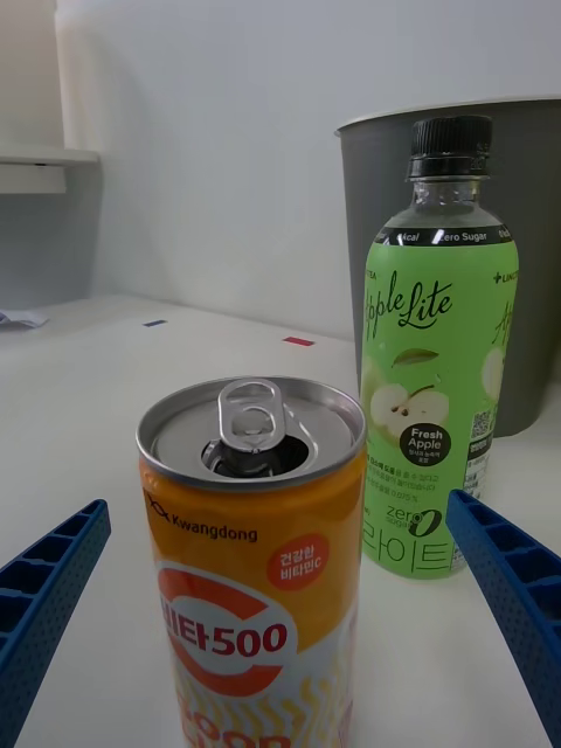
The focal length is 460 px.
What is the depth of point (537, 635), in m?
0.091
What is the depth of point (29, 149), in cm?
75.4
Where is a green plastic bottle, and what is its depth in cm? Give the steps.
Position in the image: (441, 374)
Edges: (426, 578), (449, 117)
Span in the image = sqrt((449 - 426)**2 + (578 - 117)**2) = 462 px
True span ~ 20.4 cm
Distance from the camera = focal length * true span / span in the image = 460 * 20.4 / 462 = 20.3 cm
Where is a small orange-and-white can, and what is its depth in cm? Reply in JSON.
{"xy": [254, 567], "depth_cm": 8.8}
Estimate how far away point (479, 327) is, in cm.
17.8
